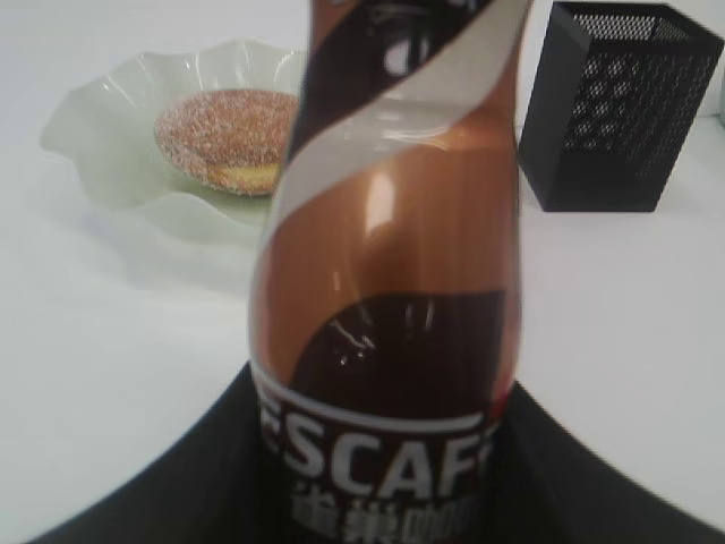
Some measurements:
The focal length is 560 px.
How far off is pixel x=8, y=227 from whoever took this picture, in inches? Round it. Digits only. 13
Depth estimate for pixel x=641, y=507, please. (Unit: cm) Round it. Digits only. 7
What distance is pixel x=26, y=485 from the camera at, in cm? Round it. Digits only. 20
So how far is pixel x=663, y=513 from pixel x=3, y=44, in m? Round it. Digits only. 0.63
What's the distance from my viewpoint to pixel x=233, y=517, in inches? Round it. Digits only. 3
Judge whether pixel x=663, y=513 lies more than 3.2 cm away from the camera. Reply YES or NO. YES
